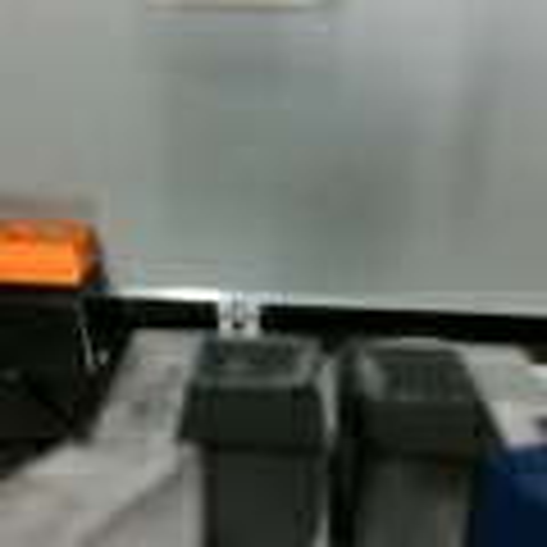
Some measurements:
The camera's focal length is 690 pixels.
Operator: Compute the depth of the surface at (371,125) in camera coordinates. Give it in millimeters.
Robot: 207 mm
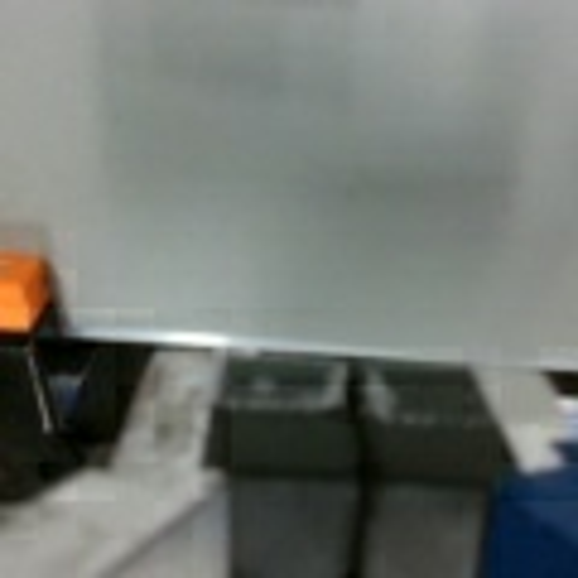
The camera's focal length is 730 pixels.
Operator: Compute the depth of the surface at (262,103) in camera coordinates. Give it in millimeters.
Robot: 171 mm
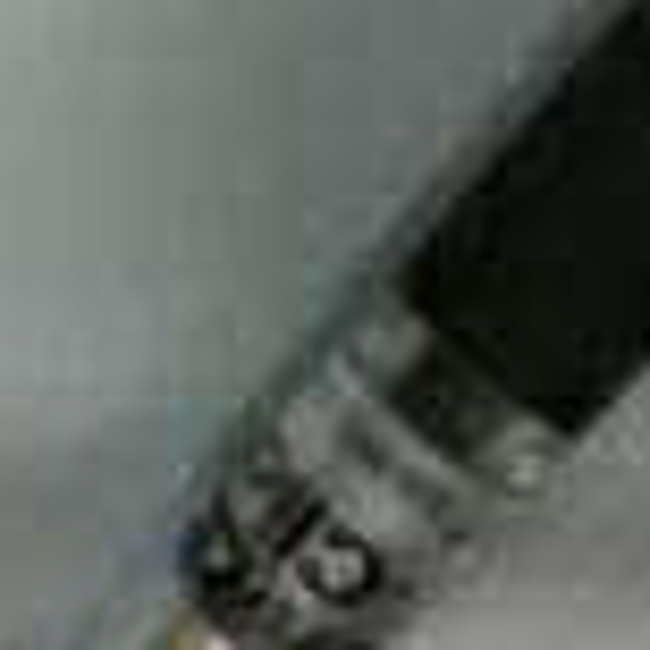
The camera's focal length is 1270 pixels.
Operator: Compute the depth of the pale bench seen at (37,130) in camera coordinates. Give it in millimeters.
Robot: 66 mm
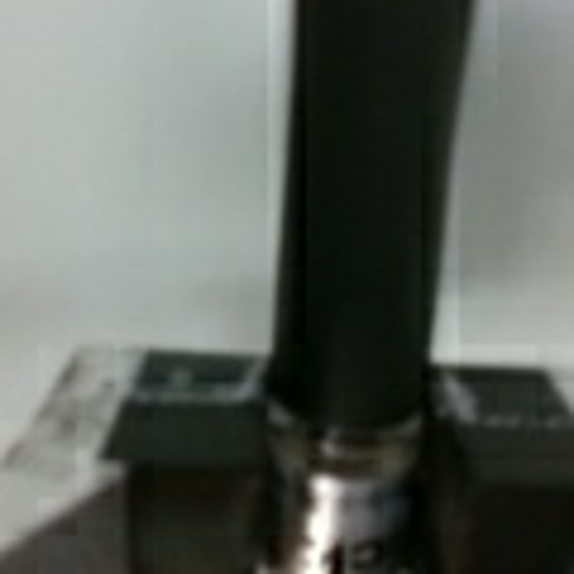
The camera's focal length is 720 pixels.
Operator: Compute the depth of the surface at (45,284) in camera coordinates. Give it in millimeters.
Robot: 90 mm
